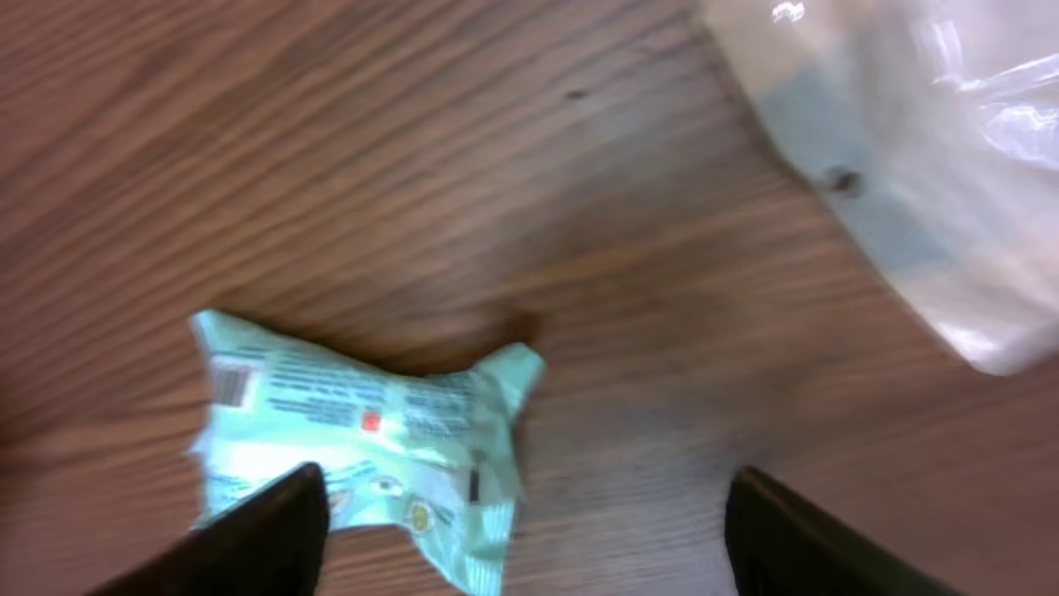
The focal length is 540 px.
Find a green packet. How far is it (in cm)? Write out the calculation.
Location: (406, 436)
Opposite edges: (201, 436), (517, 471)
Span in pixels = sqrt((517 - 201)^2 + (471 - 436)^2) = 318 px
Real span: about 10.7 cm
Depth = focal length * real span / span in pixels = 540 * 10.7 / 318 = 18.2 cm
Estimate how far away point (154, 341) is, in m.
0.213
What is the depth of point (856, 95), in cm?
14.1
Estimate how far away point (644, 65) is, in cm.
17.0
